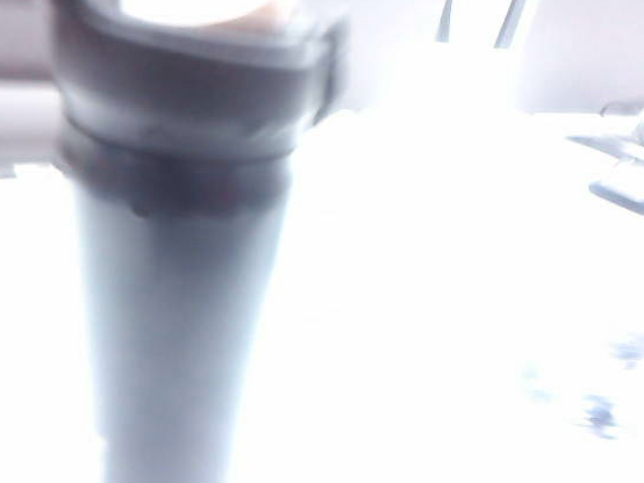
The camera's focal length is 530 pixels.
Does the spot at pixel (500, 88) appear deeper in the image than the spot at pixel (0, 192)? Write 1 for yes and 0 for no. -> 1
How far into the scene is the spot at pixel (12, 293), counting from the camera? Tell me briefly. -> The spot at pixel (12, 293) sits about 32.7 cm away.
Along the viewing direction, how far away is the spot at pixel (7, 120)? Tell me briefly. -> Roughly 49.2 cm.
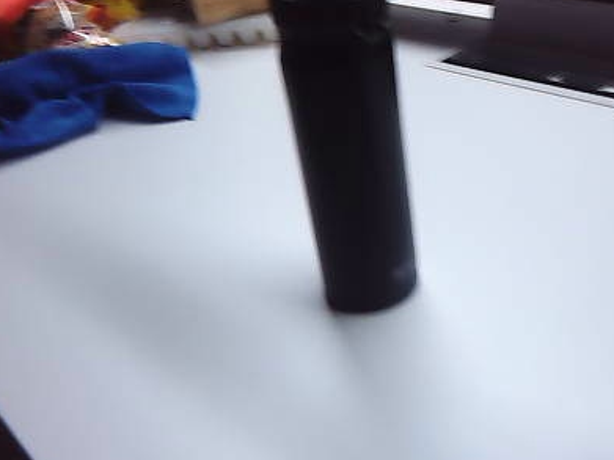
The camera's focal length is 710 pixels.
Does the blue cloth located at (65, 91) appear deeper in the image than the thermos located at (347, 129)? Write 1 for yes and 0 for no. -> 1
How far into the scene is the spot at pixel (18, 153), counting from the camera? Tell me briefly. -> The spot at pixel (18, 153) sits about 77.9 cm away.
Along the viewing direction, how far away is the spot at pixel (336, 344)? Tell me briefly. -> Roughly 43.2 cm.
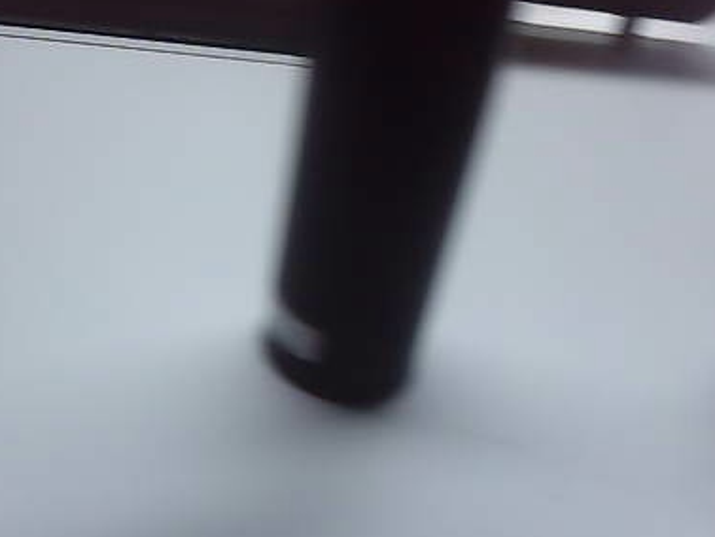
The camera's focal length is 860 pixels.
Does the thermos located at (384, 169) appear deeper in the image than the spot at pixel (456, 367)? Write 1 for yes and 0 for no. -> 0
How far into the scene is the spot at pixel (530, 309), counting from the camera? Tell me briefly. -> The spot at pixel (530, 309) sits about 41.2 cm away.
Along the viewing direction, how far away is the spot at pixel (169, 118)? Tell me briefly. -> Roughly 50.2 cm.
